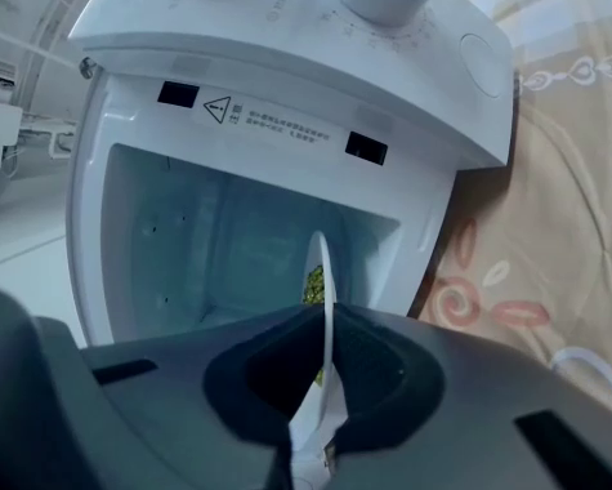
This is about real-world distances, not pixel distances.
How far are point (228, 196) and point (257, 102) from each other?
26.2cm

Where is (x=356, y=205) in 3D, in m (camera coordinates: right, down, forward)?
(0.027, -0.021, 0.100)

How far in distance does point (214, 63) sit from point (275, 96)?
32 millimetres

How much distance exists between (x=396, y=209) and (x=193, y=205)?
27.5 cm

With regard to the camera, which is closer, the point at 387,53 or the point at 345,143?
the point at 387,53

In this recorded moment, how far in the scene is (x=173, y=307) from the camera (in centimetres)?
26.3

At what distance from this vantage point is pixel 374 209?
102 mm

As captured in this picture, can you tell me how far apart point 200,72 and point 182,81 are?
0.039 ft

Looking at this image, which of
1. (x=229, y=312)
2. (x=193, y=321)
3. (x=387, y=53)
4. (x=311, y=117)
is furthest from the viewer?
(x=229, y=312)

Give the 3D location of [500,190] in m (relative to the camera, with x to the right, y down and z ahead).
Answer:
(0.119, -0.029, 0.082)

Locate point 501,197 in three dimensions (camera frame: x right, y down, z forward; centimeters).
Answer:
(11.8, -2.4, 8.1)

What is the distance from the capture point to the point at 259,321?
85 mm

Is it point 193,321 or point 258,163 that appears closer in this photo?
point 258,163

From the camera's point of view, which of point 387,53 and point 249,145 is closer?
point 387,53

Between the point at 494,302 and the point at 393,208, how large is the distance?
82 mm

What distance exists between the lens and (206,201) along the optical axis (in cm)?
29.2

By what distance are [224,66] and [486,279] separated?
7.04 inches

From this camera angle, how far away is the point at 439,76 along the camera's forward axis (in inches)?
2.05

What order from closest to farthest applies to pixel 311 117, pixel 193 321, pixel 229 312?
pixel 311 117, pixel 193 321, pixel 229 312

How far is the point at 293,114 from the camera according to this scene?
77 millimetres

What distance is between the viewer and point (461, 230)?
4.40 inches

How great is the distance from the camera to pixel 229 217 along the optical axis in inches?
12.78

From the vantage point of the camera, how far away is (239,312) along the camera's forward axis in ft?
1.248
